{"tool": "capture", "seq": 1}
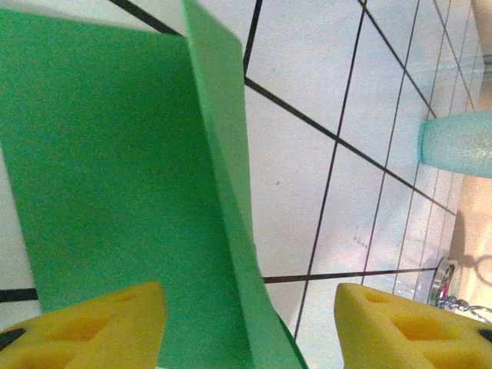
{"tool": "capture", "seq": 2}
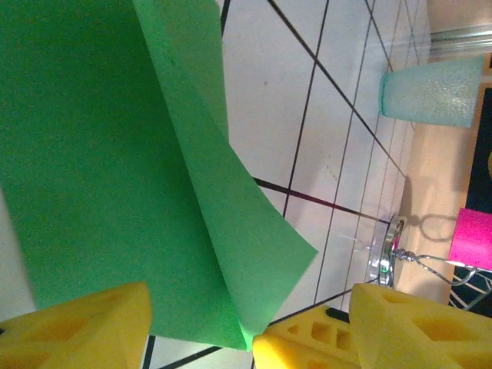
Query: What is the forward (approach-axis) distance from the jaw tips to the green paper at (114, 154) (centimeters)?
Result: approximately 3.4 cm
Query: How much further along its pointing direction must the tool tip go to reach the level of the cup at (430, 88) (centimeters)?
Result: approximately 27.9 cm
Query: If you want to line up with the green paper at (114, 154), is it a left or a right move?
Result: left
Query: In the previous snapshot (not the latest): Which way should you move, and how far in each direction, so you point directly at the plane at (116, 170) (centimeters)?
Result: left by 4.6 cm / up by 3.0 cm
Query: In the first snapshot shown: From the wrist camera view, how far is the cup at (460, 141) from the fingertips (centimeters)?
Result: approximately 32.4 cm
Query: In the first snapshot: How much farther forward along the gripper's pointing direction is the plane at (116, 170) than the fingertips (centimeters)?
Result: approximately 2.9 cm
